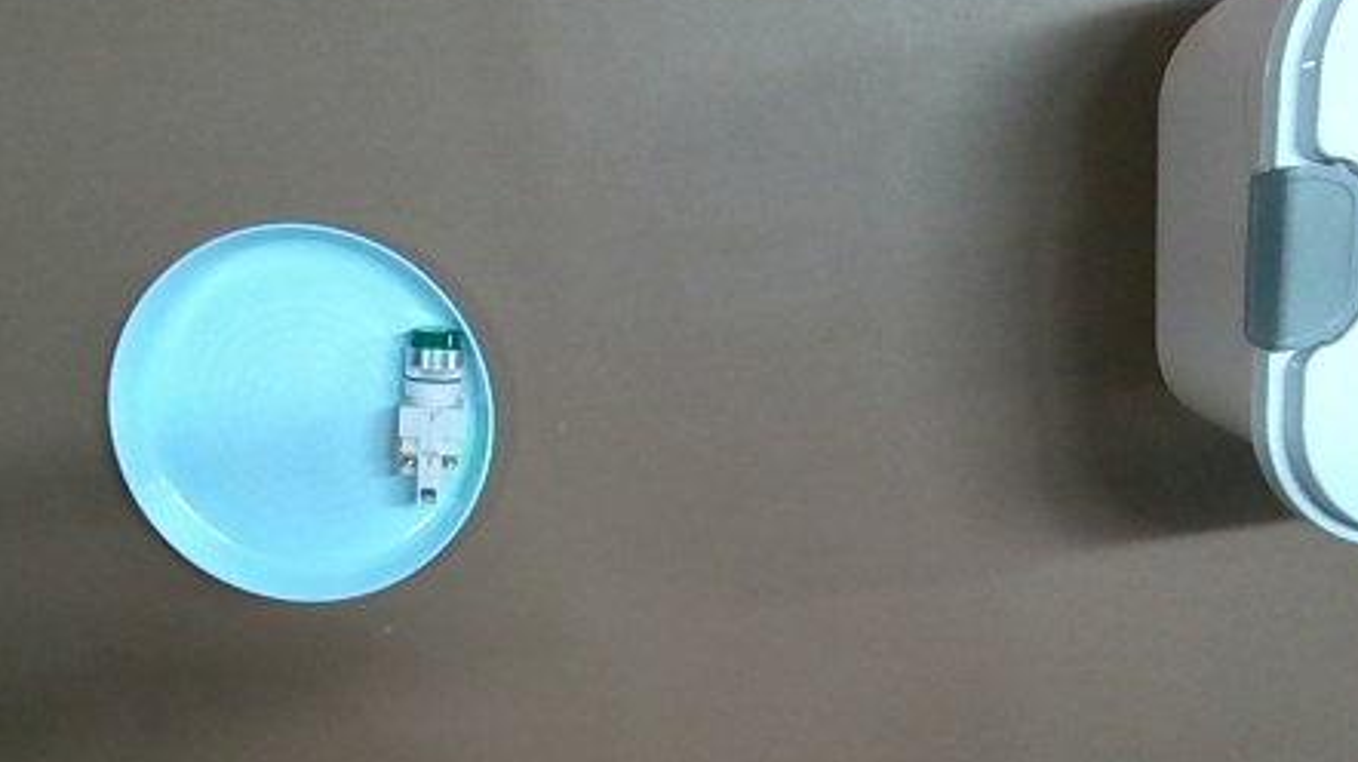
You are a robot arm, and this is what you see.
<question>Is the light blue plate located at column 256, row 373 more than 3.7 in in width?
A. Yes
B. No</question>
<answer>A</answer>
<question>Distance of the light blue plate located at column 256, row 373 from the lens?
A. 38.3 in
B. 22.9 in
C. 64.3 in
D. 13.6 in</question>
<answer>B</answer>
